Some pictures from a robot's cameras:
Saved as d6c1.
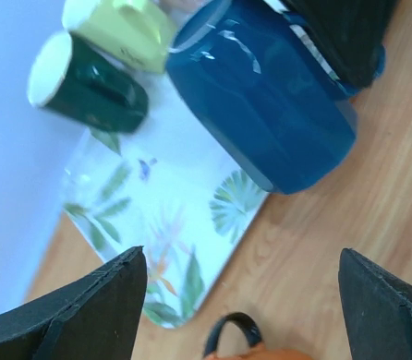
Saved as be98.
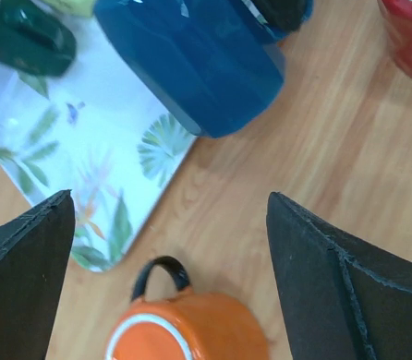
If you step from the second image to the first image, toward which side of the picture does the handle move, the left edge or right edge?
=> Right edge
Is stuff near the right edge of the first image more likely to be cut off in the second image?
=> No
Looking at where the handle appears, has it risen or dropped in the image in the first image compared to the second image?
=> Dropped
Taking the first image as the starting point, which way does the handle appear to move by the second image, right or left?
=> Left
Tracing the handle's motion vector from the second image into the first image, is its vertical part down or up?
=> Down
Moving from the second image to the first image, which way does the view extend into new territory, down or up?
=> Up
